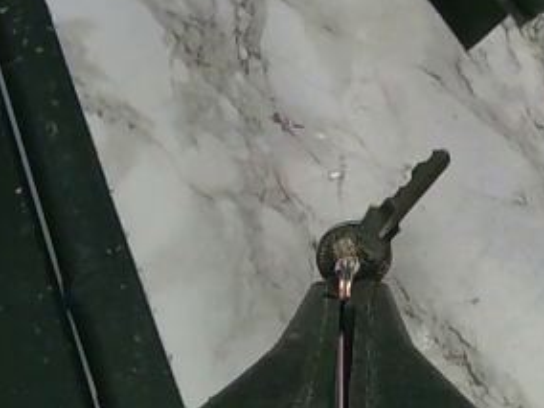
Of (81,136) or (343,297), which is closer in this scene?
(343,297)

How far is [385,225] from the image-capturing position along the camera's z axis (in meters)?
0.151

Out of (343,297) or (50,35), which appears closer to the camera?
(343,297)

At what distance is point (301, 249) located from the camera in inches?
11.65

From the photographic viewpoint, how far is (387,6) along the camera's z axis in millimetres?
340

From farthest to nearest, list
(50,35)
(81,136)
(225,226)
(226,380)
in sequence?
(50,35) > (81,136) > (225,226) > (226,380)

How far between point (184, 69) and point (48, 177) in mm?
72

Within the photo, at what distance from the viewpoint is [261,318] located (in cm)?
28.6

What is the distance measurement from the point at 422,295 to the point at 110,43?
178 millimetres

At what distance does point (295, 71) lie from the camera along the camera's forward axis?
0.330m

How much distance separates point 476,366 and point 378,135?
0.340ft

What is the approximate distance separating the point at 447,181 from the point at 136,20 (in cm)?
15.8

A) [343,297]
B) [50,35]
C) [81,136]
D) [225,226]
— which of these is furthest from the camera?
[50,35]

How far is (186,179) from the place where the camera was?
0.314 m

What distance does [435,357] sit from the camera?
0.894 feet

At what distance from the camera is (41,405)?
282mm

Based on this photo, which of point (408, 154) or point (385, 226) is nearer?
point (385, 226)

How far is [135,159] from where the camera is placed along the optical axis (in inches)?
12.62

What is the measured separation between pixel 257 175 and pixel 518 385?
0.432 feet

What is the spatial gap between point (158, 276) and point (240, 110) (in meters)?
0.079

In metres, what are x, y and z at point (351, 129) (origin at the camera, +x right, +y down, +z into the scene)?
(0.034, -0.031, 0.315)

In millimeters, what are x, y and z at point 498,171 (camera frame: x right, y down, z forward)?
(93, -13, 300)

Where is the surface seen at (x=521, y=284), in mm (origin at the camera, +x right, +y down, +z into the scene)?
(96, 31, 280)
